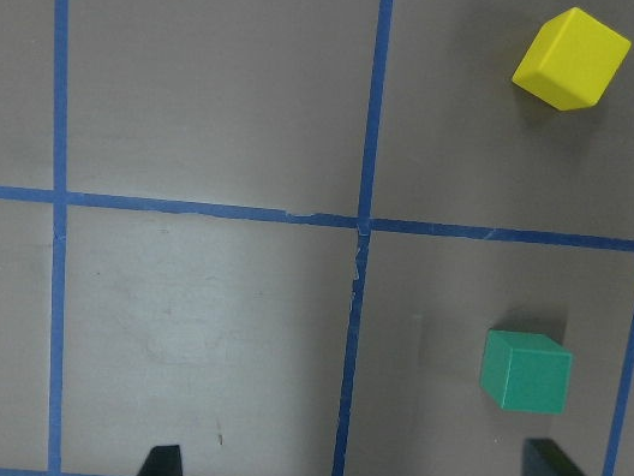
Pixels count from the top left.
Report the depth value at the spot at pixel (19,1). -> 0.410 m.
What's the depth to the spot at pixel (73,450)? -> 0.461 m.
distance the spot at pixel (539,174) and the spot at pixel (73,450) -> 0.447 m.
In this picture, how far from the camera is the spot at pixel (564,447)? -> 0.486 m.
